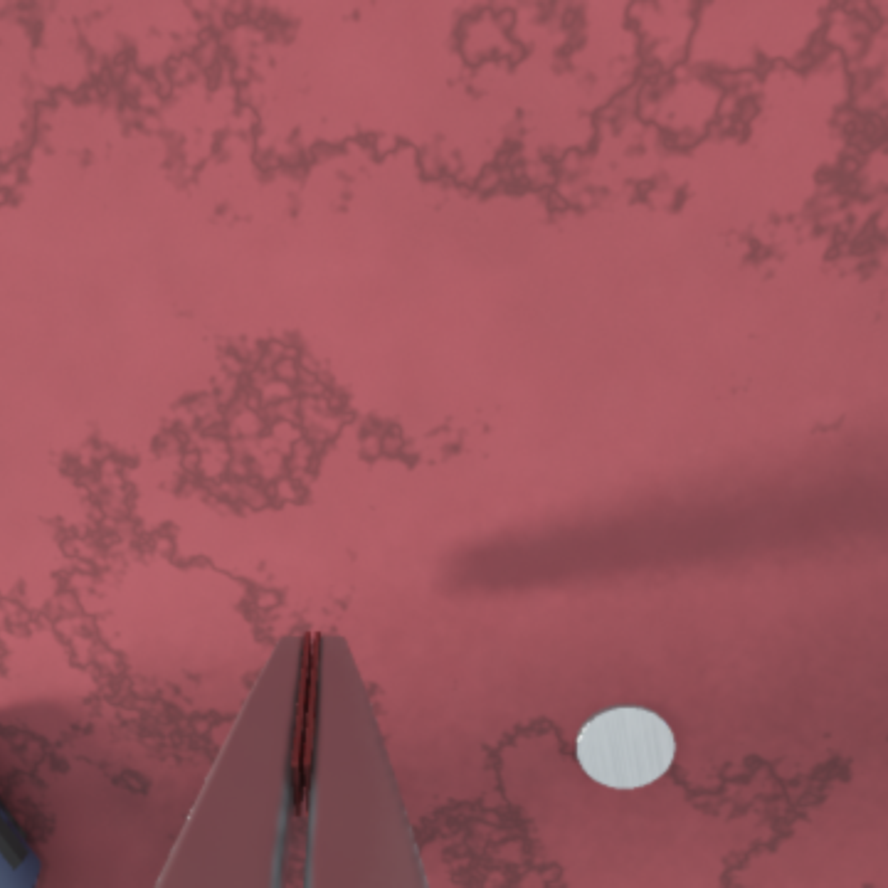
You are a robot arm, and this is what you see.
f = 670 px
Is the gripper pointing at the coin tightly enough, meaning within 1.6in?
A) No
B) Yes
A
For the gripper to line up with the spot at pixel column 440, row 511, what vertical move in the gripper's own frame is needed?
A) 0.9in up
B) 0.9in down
A
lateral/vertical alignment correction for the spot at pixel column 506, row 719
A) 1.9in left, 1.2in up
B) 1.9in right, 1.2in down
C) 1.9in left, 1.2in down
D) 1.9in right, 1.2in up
B
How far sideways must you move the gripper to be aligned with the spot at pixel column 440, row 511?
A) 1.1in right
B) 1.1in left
A
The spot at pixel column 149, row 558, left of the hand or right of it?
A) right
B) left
B
